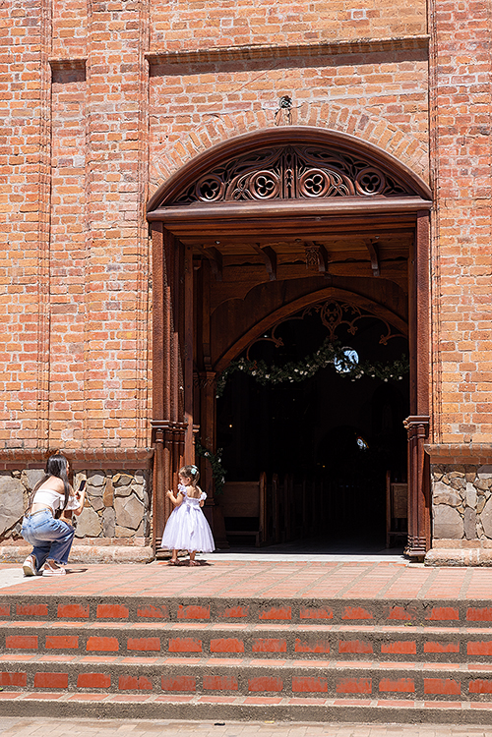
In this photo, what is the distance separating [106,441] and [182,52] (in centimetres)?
433

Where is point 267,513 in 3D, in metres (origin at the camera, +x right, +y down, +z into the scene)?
(0.32, 2.18, 15.04)

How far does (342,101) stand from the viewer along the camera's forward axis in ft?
35.1

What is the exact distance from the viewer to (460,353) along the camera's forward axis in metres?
10.1

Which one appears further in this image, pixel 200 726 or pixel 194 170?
pixel 194 170

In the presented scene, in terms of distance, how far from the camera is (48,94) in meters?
11.2

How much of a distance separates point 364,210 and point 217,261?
3.28 m

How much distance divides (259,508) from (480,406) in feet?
17.0

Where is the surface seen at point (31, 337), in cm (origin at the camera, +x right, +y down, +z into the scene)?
(-235, -34, 1097)

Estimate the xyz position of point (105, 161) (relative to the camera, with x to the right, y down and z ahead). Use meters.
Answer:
(-1.54, -2.27, 10.98)

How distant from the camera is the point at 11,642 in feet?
24.3

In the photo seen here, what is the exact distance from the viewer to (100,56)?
11070 mm

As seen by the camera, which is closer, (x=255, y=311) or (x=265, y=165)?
(x=265, y=165)

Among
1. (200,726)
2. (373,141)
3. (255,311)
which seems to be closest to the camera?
(200,726)

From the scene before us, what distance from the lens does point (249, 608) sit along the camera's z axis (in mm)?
7363

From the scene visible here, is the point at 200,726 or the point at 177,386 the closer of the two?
the point at 200,726

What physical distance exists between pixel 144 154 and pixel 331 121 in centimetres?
207

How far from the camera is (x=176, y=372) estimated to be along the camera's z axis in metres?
11.2

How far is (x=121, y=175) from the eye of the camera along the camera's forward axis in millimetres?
10945

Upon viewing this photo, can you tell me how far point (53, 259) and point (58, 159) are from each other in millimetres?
1139

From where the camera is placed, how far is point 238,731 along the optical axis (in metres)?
6.22

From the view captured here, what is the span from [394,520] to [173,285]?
6253mm

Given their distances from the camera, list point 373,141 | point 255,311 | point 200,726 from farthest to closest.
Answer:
point 255,311 → point 373,141 → point 200,726
